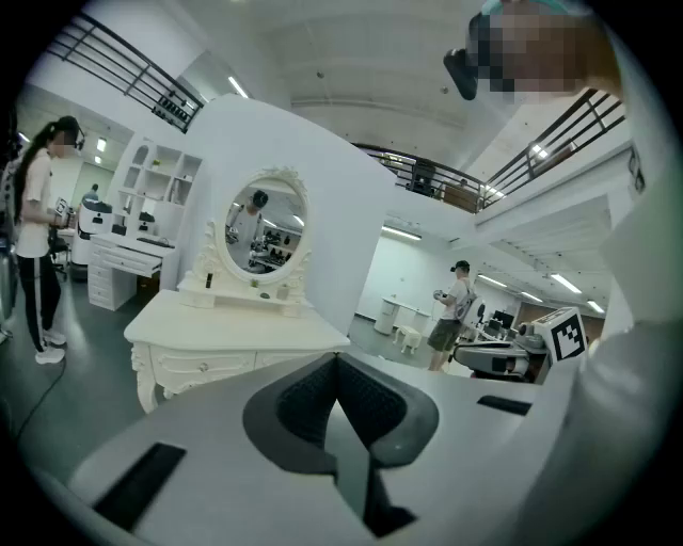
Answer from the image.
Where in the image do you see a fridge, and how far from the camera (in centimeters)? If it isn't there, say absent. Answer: absent
